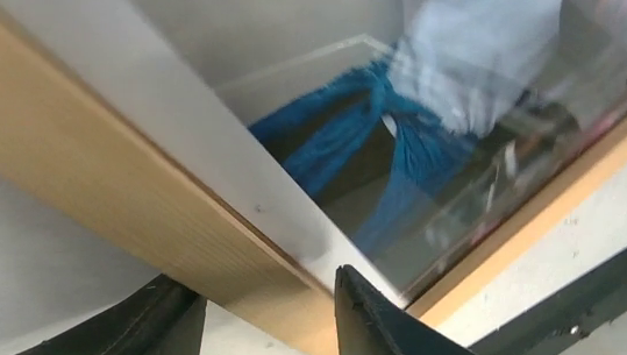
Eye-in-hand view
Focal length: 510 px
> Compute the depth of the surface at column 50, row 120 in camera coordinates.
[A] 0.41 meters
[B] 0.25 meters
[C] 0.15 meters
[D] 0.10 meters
D
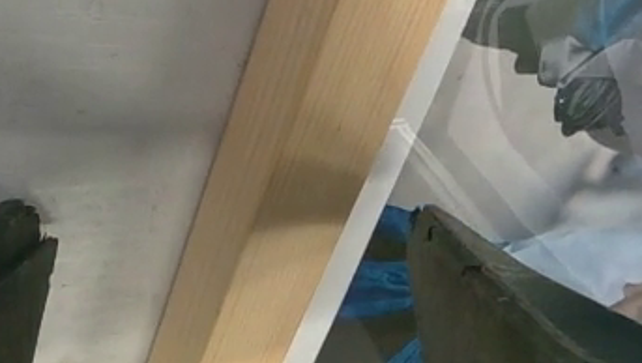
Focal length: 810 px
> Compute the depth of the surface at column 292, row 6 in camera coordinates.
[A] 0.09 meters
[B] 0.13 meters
B
